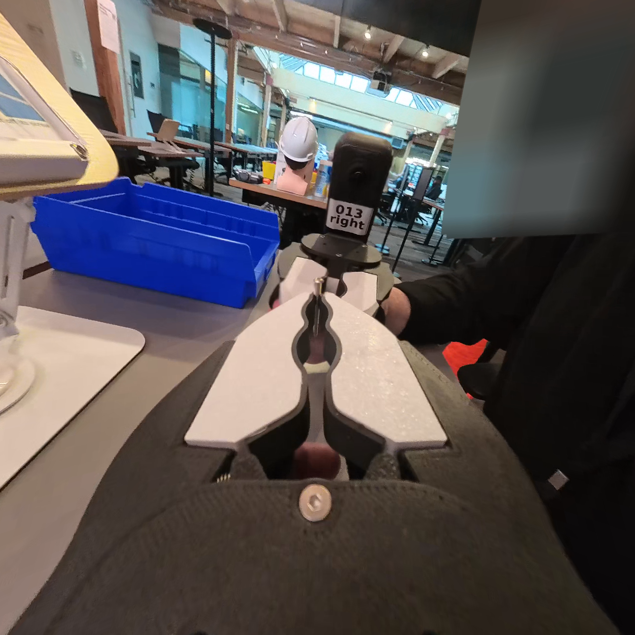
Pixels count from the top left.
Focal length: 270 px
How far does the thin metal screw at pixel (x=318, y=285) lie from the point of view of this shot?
~13.4 cm
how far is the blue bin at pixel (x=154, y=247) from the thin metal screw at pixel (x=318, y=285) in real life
~29.9 cm
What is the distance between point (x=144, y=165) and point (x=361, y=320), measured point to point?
~342.2 cm
